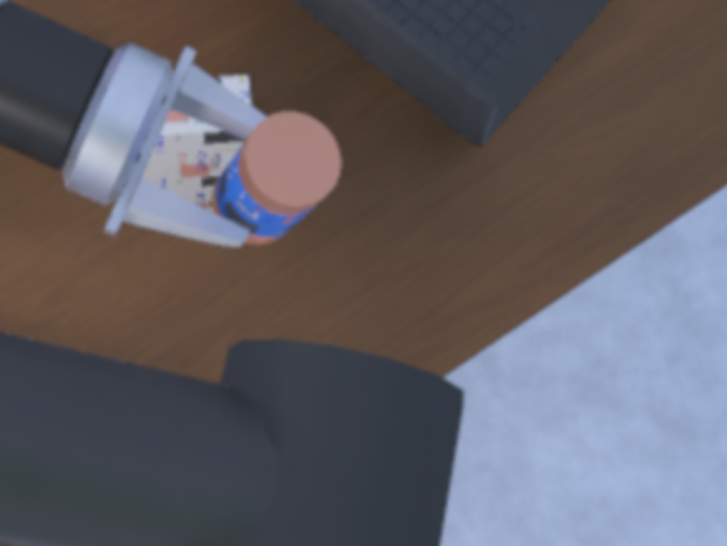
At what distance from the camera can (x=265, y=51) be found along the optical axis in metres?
1.018

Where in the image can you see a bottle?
(277, 174)

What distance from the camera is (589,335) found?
5.882ft

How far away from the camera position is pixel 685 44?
42.53 inches

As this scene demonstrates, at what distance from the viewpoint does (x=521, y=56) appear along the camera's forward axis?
1040 millimetres

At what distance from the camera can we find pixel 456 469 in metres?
1.708

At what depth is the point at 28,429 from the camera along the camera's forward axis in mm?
325

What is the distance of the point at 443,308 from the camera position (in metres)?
0.980
